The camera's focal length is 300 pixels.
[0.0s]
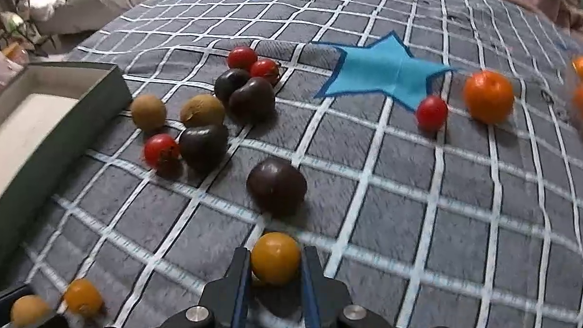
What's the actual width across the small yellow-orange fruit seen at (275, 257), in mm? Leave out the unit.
20
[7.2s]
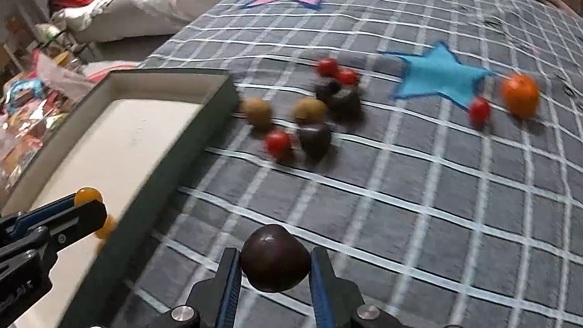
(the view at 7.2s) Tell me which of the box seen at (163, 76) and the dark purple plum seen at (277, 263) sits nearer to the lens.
dark purple plum
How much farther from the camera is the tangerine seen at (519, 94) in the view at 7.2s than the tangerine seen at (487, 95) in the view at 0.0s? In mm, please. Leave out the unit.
25
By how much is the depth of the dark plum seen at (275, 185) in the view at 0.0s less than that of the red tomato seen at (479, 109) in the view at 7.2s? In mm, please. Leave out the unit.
55
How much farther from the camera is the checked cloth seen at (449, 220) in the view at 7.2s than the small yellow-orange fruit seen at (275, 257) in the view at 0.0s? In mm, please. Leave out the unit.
54
